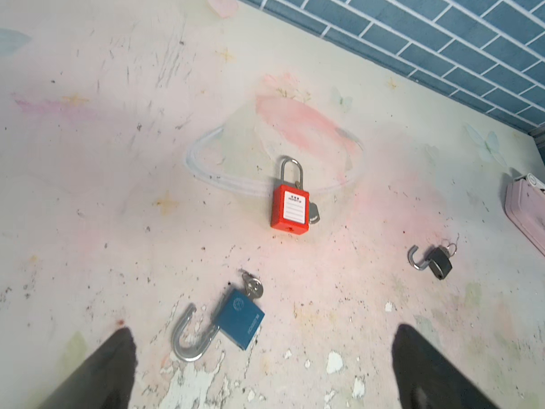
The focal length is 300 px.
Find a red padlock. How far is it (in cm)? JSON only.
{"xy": [289, 219], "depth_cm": 33.7}
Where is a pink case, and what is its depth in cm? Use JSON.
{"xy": [530, 211], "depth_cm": 53.8}
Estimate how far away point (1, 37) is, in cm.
30.7
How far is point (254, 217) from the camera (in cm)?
34.3
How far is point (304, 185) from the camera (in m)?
0.390
